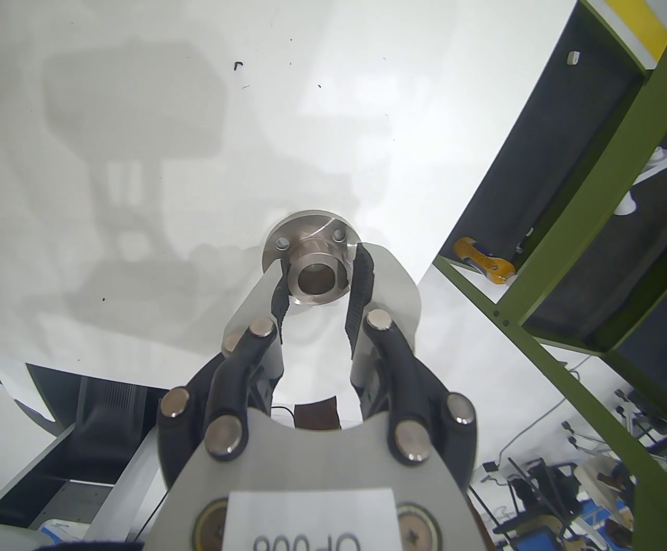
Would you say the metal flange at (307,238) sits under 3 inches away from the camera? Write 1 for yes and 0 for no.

0

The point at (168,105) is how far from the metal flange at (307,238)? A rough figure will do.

~3 inches

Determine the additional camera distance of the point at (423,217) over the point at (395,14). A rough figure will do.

The point at (423,217) is farther by 2 inches.

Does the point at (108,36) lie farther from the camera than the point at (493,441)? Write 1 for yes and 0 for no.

0

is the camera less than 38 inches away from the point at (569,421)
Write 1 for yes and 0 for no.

0

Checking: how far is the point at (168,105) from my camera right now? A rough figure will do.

Approximately 4 inches.

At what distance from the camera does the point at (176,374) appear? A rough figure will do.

Estimated at 7 inches.

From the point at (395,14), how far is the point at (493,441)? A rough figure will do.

97 inches

